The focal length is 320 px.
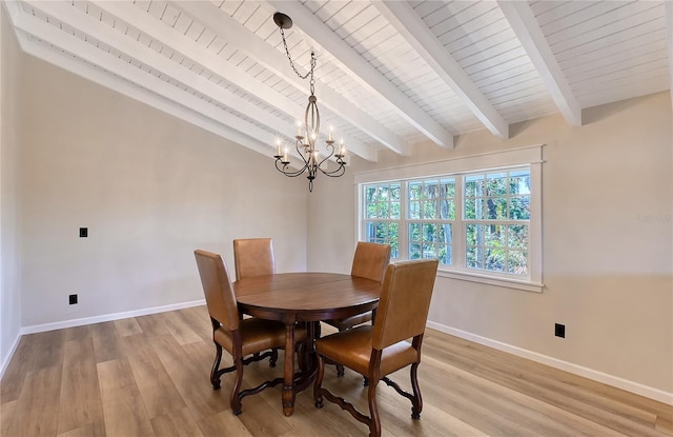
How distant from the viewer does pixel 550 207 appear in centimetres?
272

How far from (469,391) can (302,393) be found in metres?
1.22

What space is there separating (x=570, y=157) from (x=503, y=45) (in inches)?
45.5

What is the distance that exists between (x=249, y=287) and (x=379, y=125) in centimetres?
223

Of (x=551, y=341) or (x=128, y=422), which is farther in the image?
(x=551, y=341)

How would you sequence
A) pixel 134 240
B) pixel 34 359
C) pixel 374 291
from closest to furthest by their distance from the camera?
pixel 374 291 → pixel 34 359 → pixel 134 240

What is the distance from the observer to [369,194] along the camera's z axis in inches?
177

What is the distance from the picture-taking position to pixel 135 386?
7.64ft

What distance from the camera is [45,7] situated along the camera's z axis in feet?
8.23

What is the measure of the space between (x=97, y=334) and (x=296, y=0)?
12.3 feet

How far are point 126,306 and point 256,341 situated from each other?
278cm

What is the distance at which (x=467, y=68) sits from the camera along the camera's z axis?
7.84 ft

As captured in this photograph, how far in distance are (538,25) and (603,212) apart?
4.93 feet

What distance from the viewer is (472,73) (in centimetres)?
242

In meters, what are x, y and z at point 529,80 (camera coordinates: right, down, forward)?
(1.47, -1.05, 2.41)

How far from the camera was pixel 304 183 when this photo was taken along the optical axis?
5441mm

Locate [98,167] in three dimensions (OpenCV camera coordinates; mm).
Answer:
(-2832, -600, 3752)

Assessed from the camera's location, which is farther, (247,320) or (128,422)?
(247,320)

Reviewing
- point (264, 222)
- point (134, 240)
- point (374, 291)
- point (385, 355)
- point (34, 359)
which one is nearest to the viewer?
point (385, 355)

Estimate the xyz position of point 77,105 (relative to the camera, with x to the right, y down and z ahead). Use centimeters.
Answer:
(-298, -129, 363)

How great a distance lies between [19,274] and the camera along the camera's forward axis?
323 cm

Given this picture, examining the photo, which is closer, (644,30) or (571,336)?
(644,30)

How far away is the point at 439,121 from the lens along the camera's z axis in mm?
3230
